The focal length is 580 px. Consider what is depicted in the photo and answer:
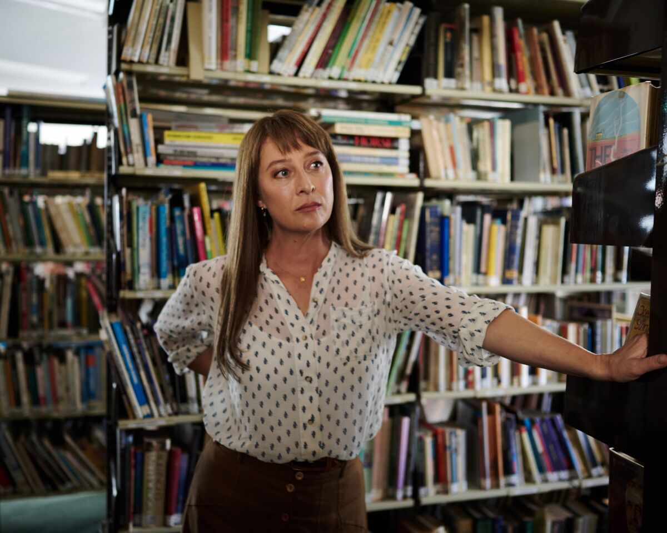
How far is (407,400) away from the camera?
225 centimetres

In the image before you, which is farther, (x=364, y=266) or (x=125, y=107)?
(x=125, y=107)

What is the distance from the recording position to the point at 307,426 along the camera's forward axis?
133cm

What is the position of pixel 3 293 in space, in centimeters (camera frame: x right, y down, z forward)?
(-189, 16, 332)

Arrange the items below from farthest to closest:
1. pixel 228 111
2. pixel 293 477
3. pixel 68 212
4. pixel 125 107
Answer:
1. pixel 68 212
2. pixel 228 111
3. pixel 125 107
4. pixel 293 477

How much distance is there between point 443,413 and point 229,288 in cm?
152

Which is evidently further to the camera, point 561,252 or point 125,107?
point 561,252

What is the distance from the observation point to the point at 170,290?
2061 mm

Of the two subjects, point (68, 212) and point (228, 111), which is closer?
point (228, 111)

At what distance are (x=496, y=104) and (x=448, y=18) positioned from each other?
42 cm

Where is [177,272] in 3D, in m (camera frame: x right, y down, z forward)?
(-0.57, 0.02, 2.09)

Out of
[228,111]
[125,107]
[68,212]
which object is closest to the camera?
[125,107]

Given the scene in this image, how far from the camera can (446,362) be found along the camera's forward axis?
2.33 m

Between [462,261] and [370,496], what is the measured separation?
3.26 feet

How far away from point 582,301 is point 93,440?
288cm

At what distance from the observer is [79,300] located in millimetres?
3514

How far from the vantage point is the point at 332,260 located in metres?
1.45

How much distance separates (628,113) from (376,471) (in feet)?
5.56

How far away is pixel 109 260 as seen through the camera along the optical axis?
207 cm

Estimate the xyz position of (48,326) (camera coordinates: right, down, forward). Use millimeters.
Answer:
(-1692, 358, 3424)

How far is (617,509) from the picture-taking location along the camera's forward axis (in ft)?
3.34

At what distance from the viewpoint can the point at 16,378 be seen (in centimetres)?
331

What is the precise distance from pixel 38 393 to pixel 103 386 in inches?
13.9
